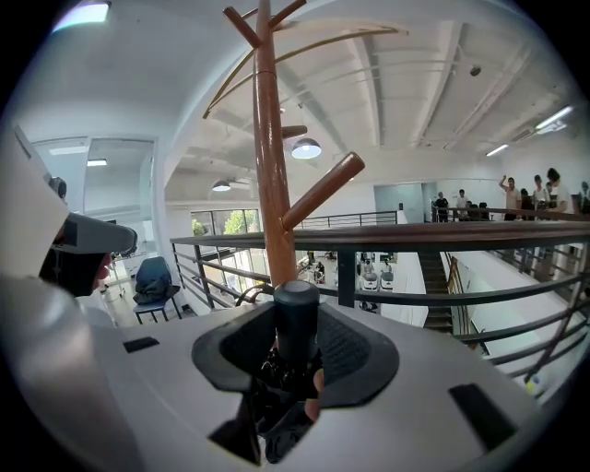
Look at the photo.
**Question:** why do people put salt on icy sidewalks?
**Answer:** Salt lowers the freezing point of water, so it helps the ice melt.

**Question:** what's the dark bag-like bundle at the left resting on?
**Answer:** It's resting on the seat of a blue chair.

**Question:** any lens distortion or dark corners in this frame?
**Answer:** Yes, fisheye distortion with black corners.

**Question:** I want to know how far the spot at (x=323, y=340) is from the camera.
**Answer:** Roughly 0.3 ft from the viewpoint.

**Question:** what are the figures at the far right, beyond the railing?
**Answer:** They're people standing on the upper level.

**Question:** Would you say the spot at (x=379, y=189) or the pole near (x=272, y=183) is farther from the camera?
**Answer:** The spot at (x=379, y=189) is further away.

